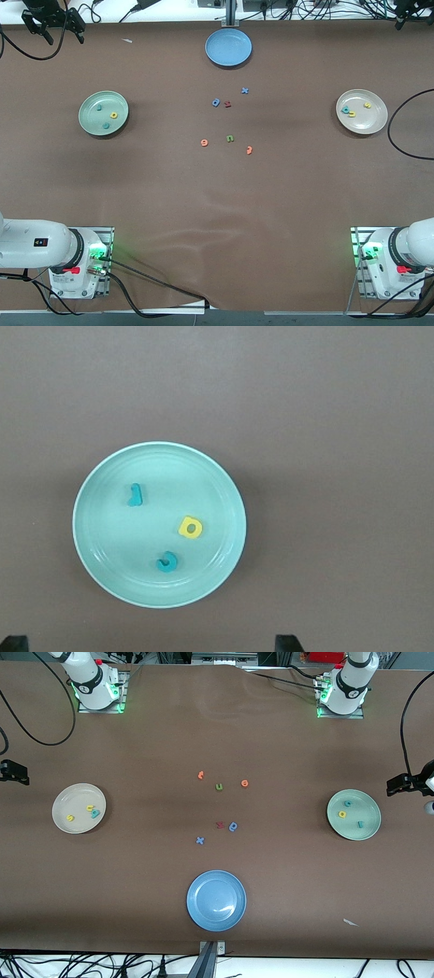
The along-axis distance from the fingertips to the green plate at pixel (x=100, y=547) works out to 32.7 centimeters.
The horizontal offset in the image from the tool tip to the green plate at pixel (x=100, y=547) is 8.4 centimeters to the left.
